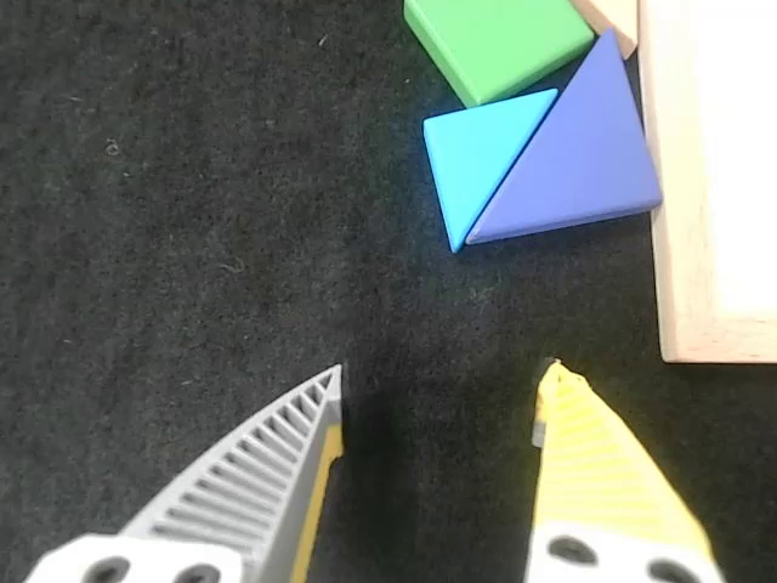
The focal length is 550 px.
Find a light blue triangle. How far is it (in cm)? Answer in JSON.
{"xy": [482, 151], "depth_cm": 13.3}
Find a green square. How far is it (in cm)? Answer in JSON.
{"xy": [498, 41], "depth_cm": 13.8}
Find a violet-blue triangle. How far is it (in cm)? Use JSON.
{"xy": [582, 159], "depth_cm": 13.2}
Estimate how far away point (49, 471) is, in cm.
14.1
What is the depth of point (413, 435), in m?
0.137
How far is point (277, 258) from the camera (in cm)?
14.4
